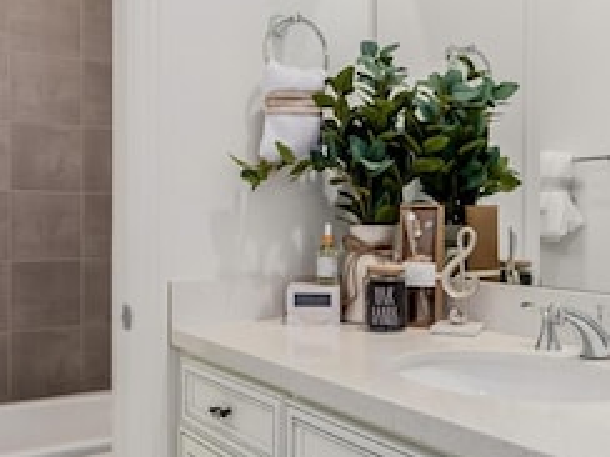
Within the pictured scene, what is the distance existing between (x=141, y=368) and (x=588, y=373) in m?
0.89

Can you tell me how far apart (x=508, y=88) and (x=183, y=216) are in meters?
0.74

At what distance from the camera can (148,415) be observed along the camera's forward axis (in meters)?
1.62

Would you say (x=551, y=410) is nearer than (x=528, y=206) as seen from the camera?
Yes

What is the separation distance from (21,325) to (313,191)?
5.43ft

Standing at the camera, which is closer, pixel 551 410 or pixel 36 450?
pixel 551 410

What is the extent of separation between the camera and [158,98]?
1599mm

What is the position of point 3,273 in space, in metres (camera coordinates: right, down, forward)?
(-1.13, 0.17, 2.94)

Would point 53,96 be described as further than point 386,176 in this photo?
Yes

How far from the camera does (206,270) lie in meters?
1.68

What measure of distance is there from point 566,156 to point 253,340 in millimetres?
706

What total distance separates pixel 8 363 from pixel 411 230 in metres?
1.95

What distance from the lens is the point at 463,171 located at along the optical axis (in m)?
1.65

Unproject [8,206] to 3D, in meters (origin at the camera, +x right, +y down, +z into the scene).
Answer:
(-1.12, -0.09, 2.94)

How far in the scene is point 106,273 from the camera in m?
3.15

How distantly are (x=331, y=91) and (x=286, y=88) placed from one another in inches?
5.0

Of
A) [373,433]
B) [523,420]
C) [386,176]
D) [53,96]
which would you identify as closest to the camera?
[523,420]

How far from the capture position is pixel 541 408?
94 centimetres

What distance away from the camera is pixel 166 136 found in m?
1.62

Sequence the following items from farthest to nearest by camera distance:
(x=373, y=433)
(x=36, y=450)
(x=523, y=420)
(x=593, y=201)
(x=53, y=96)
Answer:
1. (x=53, y=96)
2. (x=36, y=450)
3. (x=593, y=201)
4. (x=373, y=433)
5. (x=523, y=420)

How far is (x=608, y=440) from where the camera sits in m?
0.79

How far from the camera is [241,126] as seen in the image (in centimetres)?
172

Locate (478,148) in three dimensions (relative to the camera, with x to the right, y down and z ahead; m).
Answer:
(0.38, -0.17, 1.63)
